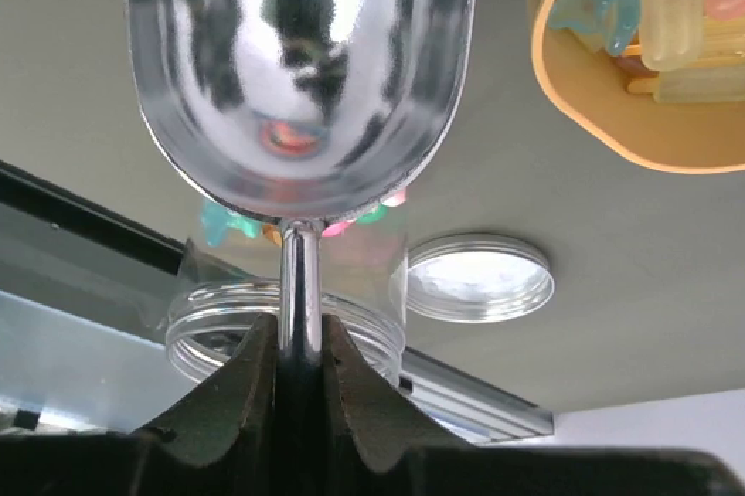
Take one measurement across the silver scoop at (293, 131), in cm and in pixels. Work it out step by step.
Physical size ≈ 5.5 cm
Edge pixels: (150, 131), (445, 131)
Size in the image = 445 − 150 = 295 px
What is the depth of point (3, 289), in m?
0.393
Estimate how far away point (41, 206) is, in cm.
31.0
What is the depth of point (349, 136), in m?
0.100
